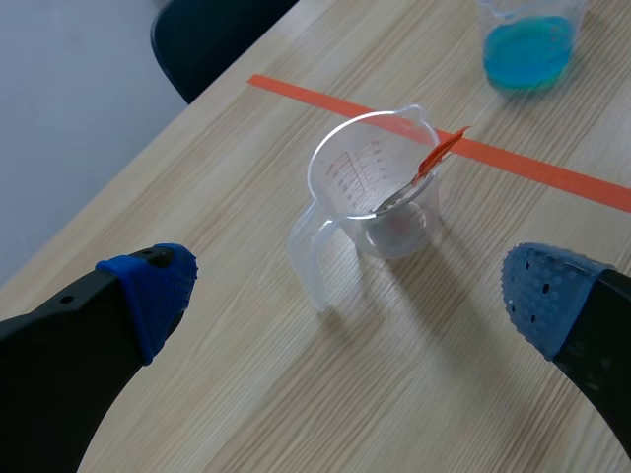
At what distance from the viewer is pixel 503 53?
0.342 metres

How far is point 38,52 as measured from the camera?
94.6cm

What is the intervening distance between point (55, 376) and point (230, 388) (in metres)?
0.258

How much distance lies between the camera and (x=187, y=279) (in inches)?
4.10

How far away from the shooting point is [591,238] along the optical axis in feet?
0.889

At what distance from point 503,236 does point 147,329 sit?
273mm

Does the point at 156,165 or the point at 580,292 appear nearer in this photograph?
the point at 580,292

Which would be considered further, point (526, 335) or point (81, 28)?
point (81, 28)

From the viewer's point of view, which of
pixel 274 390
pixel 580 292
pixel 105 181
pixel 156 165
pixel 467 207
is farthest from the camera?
pixel 105 181

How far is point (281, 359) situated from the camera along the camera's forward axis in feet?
1.009

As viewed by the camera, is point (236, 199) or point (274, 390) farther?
point (236, 199)

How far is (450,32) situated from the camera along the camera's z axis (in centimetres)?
44.2

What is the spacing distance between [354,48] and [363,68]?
46 mm

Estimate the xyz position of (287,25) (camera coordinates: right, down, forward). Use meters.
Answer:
(-0.048, -0.332, 0.583)

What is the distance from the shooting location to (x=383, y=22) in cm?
49.8

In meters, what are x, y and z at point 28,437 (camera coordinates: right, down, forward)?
(-0.049, 0.033, 0.064)

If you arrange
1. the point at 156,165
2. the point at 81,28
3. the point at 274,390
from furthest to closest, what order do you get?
the point at 81,28 → the point at 156,165 → the point at 274,390

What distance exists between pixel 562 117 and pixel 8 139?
3.124ft

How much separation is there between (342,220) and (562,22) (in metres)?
0.249

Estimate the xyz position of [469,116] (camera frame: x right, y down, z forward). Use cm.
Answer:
(14.4, -12.1, 36.7)

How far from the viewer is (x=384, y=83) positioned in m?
0.436

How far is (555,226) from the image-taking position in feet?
0.934
